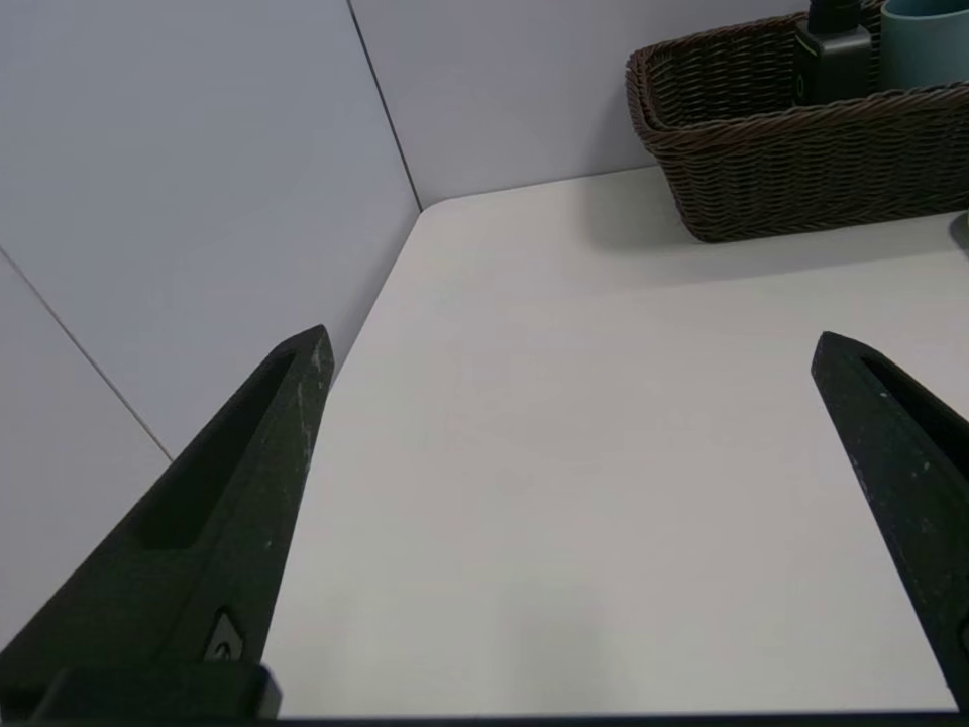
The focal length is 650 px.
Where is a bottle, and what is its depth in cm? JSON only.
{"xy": [834, 41], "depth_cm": 42.8}
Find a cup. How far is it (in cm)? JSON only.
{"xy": [942, 33], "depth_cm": 41.5}
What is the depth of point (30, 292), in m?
0.266
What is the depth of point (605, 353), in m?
0.414
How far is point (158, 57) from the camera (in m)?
0.343
